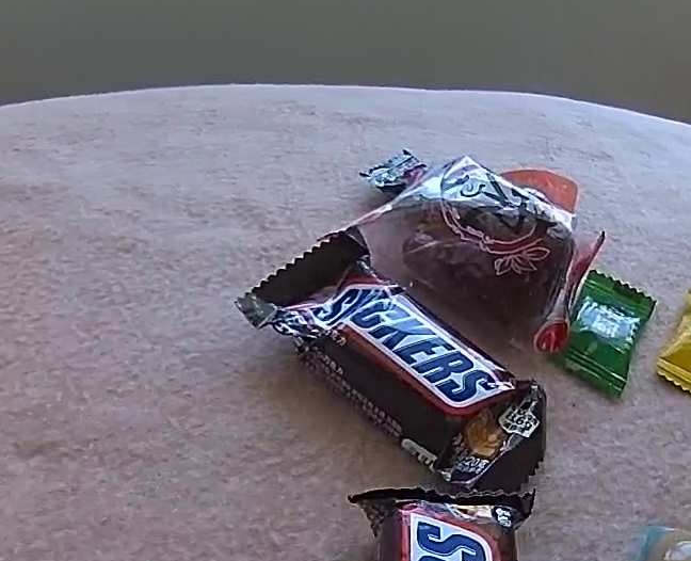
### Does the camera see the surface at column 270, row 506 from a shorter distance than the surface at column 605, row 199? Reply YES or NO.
YES.

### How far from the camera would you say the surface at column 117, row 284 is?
Around 180 mm.

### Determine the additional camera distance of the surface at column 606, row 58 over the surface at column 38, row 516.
Around 613 mm.

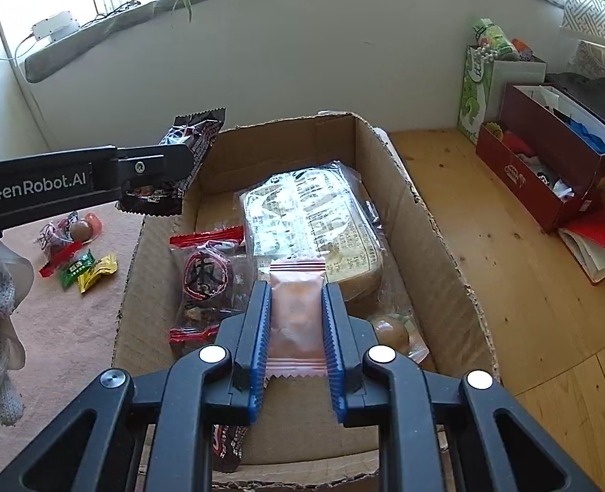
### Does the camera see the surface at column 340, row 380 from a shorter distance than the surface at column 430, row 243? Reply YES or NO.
YES.

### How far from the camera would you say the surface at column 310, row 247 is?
Around 193 mm.

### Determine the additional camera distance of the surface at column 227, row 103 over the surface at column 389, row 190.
Around 466 mm.

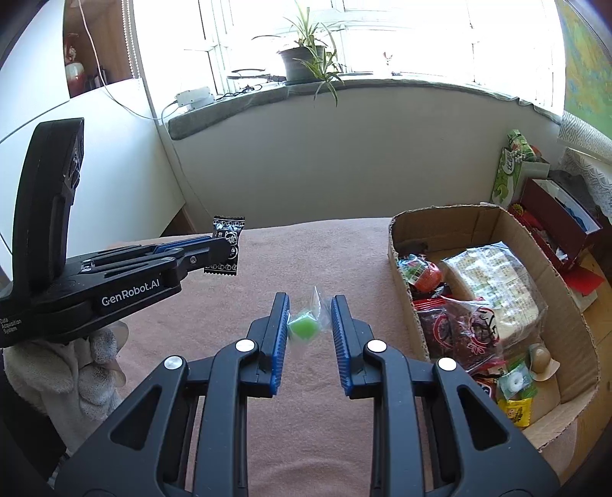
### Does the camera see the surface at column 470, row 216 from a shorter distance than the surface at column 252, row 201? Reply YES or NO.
YES.

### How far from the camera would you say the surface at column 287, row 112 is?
Around 585 mm.

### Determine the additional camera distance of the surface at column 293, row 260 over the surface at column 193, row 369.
Around 236 mm.

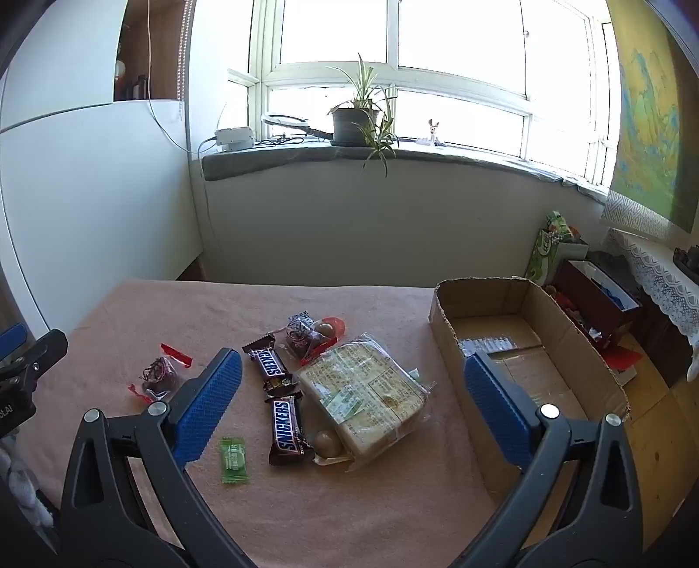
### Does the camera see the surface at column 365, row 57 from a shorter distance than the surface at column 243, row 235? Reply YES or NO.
NO.

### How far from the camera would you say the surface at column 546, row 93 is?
Around 1073 mm.

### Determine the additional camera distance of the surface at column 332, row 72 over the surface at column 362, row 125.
Around 474 mm.

